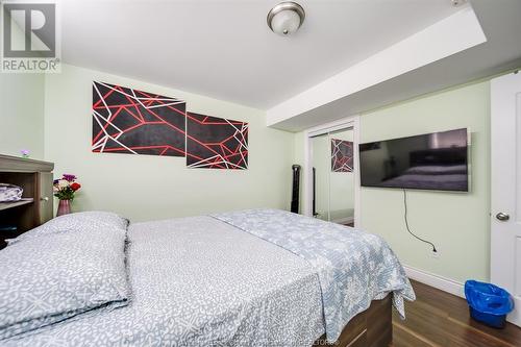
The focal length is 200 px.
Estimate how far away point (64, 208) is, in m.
1.980
